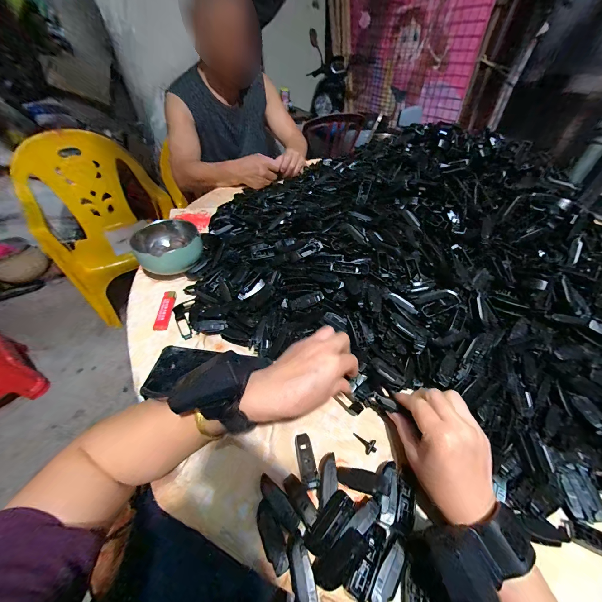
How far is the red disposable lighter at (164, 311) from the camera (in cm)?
43.1
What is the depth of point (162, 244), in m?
0.461
